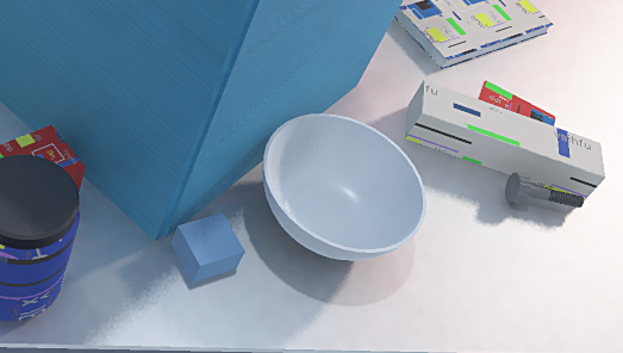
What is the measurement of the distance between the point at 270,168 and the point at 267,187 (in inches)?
1.76

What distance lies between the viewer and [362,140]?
0.818 metres

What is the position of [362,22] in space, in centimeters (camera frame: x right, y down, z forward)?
(4.3, -13.0, 77.6)

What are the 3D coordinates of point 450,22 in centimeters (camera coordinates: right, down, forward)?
(15.4, -17.1, 102.2)

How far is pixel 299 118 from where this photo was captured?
789 millimetres

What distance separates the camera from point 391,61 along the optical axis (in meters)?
0.968

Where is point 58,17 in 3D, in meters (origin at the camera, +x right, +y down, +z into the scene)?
(-0.183, -0.115, 0.656)

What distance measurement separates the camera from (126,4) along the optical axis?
0.606 metres

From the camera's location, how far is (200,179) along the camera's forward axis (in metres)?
0.701

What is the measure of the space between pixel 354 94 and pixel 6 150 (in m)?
0.364

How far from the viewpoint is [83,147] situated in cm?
72.0

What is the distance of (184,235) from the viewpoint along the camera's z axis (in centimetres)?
71.0

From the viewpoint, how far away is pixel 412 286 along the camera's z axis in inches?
31.05

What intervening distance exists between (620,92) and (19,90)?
2.239 ft

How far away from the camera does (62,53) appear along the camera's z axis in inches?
26.58
